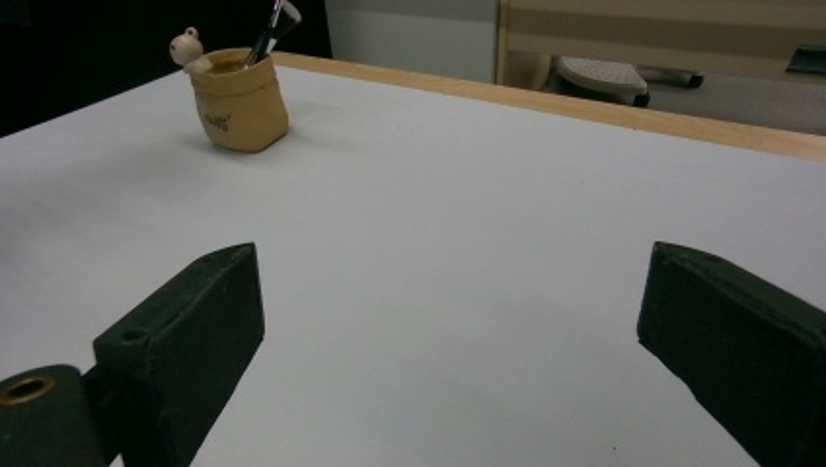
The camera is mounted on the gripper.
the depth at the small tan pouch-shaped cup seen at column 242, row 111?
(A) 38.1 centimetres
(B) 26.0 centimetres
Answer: A
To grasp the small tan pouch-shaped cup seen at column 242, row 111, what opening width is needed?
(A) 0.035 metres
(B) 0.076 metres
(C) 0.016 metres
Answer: B
